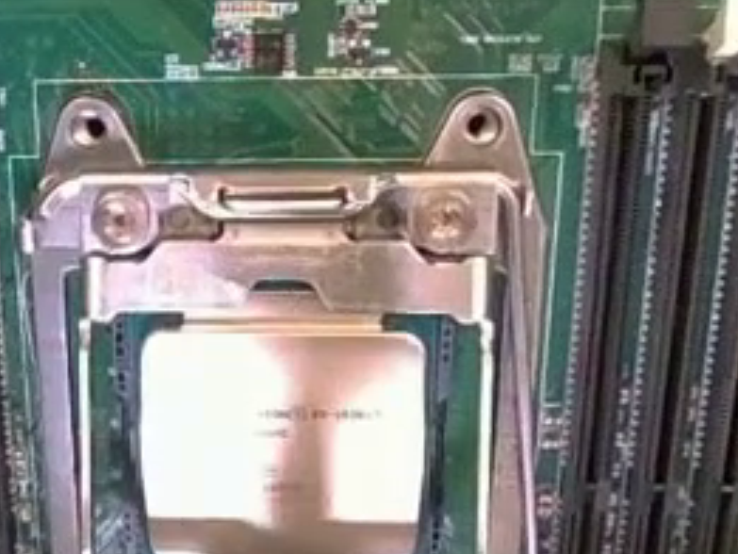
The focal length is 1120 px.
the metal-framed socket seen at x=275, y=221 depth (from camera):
6.3 inches.
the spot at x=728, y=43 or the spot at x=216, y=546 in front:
The spot at x=728, y=43.
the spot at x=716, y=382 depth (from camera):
6.8 inches.
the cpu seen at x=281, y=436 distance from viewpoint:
6.5 inches.
